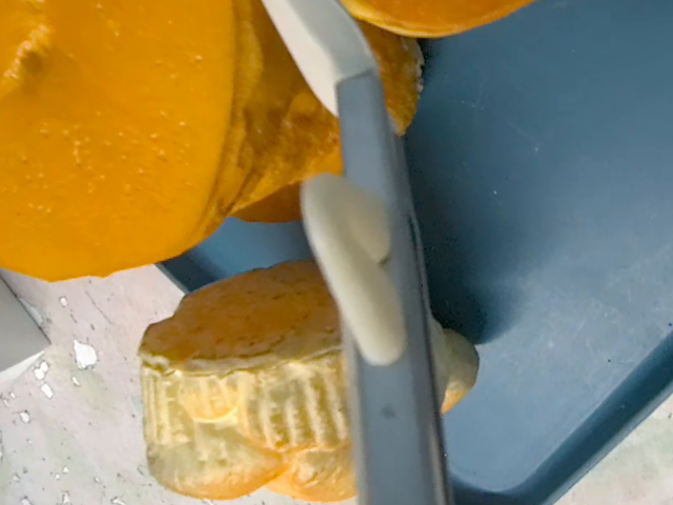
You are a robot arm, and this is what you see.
Tell me the depth offset from pixel x=656, y=334 to pixel x=508, y=372.
3.7 centimetres

Tell me the depth offset from pixel x=22, y=39 to pixel x=515, y=293.
5.6 centimetres

Tell me the depth offset from pixel x=323, y=398 to pixel x=497, y=203.
3.0 centimetres

Depth to pixel x=482, y=105, please.
20.6 centimetres

Please compute the straight-line distance between pixel x=22, y=39 and pixel x=497, y=203.
12.1 centimetres

